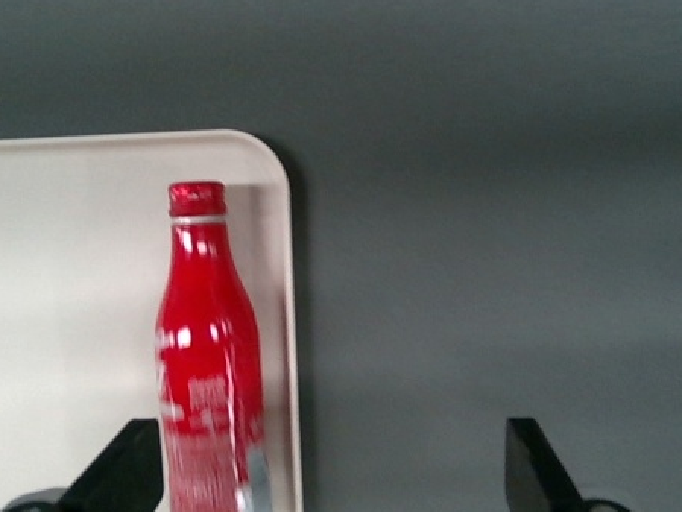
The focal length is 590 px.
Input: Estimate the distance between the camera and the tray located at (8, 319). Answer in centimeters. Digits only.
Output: 34.9
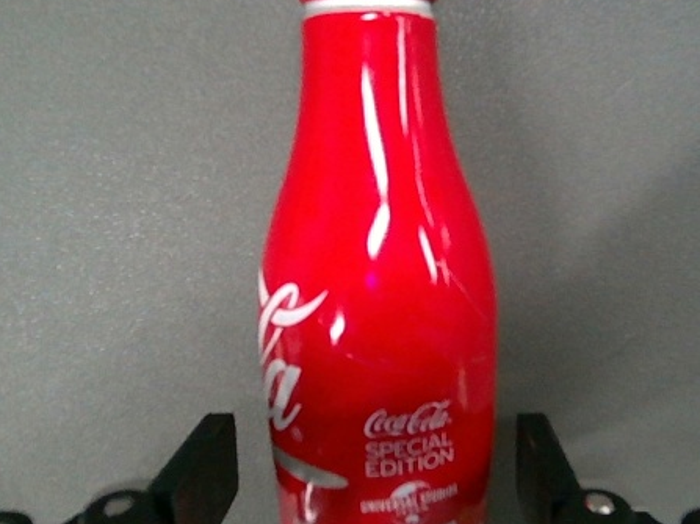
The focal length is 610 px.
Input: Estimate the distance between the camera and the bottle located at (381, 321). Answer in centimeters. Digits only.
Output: 10.9
